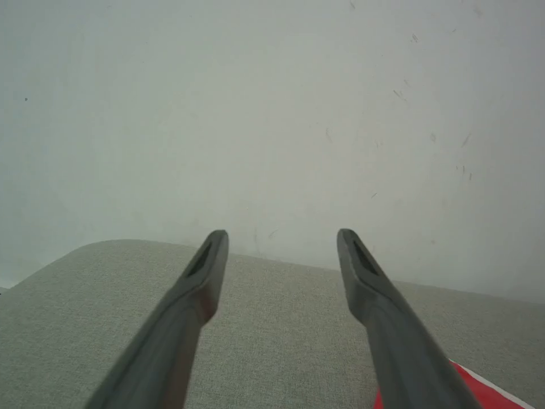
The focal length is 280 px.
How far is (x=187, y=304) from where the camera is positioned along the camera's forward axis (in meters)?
0.08

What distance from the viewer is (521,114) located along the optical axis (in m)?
0.48

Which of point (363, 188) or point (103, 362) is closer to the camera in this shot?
point (103, 362)

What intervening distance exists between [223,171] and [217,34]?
10.29 inches

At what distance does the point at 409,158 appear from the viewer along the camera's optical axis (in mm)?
537

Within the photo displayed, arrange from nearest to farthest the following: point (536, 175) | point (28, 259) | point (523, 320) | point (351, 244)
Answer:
1. point (351, 244)
2. point (523, 320)
3. point (536, 175)
4. point (28, 259)

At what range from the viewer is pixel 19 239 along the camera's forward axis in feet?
2.47

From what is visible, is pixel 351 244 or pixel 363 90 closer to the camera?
pixel 351 244

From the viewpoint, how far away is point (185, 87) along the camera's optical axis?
55.8 centimetres

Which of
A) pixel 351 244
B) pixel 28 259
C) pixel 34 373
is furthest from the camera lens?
pixel 28 259

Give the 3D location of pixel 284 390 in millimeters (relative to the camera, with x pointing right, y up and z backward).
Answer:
(11, -169, -256)

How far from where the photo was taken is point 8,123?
64.4 cm

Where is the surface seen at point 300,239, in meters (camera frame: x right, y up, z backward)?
(0.063, -0.079, -0.632)

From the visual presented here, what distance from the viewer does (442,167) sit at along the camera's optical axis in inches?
20.99

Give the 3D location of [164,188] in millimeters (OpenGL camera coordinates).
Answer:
(-237, 36, -638)

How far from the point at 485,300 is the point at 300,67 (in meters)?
0.53

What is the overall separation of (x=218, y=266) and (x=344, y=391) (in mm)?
240

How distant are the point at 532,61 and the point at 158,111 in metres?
0.72

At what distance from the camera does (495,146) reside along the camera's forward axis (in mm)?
505

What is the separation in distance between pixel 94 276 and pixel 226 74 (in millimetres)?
407

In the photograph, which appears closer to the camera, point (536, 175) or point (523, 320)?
point (523, 320)

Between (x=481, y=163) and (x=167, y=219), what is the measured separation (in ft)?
2.23

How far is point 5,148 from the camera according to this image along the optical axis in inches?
26.27
